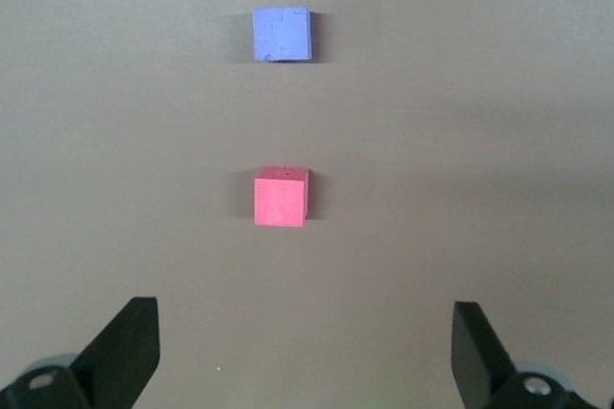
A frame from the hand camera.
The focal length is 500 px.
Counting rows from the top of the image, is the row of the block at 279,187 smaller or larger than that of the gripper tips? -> Smaller.
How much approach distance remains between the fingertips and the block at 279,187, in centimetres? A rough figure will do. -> About 44 centimetres.
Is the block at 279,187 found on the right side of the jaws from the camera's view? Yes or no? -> No.
